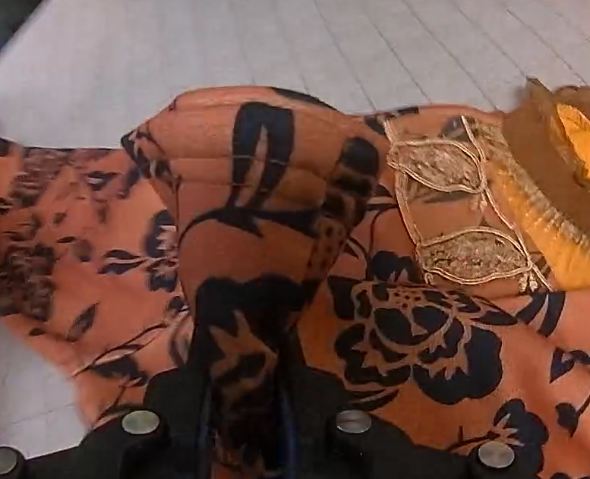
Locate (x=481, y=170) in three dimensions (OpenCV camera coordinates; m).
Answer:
(0.092, -0.032, 0.213)

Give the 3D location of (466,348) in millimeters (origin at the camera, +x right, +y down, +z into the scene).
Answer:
(69, 44, 174)

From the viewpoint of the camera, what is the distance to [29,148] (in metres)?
0.365

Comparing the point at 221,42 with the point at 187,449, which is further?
the point at 221,42

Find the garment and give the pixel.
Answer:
(266, 204)

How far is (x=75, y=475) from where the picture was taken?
0.203ft

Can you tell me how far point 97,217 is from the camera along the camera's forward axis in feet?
0.898

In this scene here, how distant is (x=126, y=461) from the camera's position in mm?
69

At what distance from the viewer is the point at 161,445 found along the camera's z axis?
7.5 centimetres

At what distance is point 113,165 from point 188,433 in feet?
0.816

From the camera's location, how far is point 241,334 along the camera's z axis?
10.1cm

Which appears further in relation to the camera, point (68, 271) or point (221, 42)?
point (221, 42)

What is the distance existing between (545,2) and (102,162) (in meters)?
0.351

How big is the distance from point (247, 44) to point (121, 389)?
0.263 m

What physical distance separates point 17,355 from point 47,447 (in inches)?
2.91

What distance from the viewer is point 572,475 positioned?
0.467 feet

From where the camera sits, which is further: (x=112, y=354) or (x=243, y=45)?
(x=243, y=45)

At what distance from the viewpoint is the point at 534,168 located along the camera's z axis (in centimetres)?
20.4
